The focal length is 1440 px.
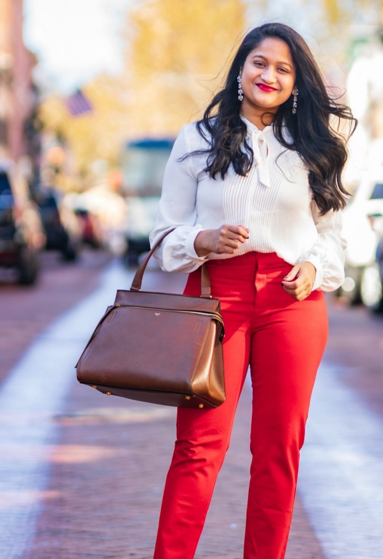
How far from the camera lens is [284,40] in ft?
13.9

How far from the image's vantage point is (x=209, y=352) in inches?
155

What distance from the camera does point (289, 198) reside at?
419 centimetres

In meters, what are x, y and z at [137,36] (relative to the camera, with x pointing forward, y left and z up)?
(60.58, 2.25, 10.11)

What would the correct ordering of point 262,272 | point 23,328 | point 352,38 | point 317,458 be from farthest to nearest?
point 352,38 > point 23,328 > point 317,458 > point 262,272

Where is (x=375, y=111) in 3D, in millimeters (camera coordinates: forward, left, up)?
(60560, -7730, 7056)

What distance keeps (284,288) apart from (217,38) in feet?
186

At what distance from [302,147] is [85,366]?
915 millimetres

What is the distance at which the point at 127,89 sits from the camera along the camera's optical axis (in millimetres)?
62929

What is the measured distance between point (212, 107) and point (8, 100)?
73.9m

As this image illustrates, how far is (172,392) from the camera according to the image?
153 inches

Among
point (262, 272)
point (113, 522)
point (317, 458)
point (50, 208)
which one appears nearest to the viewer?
point (262, 272)

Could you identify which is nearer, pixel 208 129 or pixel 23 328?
pixel 208 129

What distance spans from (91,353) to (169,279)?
23.1 m

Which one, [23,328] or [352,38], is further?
[352,38]

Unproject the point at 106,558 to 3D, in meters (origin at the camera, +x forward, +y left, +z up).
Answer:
(5.33, 0.31, -1.03)

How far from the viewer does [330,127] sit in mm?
4321

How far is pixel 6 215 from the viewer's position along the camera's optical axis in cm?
2342

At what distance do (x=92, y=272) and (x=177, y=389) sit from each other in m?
28.8

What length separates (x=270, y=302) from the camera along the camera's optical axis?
4119 millimetres

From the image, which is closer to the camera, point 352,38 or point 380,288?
point 380,288

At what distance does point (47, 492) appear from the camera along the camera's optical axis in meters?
6.65

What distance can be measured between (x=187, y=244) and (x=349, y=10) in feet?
171
